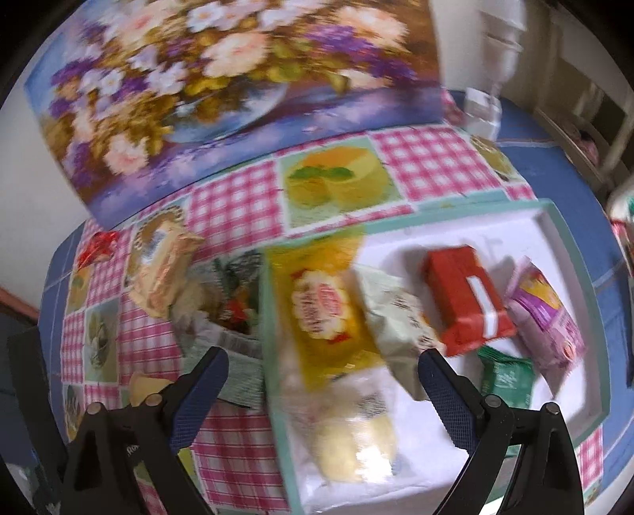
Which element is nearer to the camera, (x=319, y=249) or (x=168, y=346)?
(x=319, y=249)

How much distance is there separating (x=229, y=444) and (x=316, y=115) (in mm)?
355

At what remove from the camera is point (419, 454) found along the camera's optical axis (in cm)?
13.3

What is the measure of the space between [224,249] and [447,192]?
0.234m

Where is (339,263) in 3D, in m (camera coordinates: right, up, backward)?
(0.012, 0.010, -0.153)

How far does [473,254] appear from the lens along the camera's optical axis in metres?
0.157

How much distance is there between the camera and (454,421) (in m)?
0.069

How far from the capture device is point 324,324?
13.9cm

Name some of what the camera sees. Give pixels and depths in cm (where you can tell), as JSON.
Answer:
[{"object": "green packet", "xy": [505, 380], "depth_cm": 11.8}, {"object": "purple packet", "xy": [547, 313]}, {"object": "yellow packet", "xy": [321, 301], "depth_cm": 14.1}, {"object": "jelly cup", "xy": [149, 388]}, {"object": "teal-rimmed white box", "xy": [555, 216]}, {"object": "pale packet", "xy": [396, 313], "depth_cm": 14.1}]

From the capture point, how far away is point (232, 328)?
7.42 inches

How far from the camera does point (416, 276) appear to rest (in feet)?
0.607

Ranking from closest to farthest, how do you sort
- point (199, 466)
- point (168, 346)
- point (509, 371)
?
point (509, 371), point (199, 466), point (168, 346)

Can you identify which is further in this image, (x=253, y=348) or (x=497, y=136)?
(x=497, y=136)

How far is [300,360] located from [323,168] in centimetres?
20.2

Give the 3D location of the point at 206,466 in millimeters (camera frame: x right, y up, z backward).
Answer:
(-104, -170, -154)

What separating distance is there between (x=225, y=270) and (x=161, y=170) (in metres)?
0.199

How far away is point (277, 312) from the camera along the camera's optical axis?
17.0 centimetres

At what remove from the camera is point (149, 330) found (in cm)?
21.7
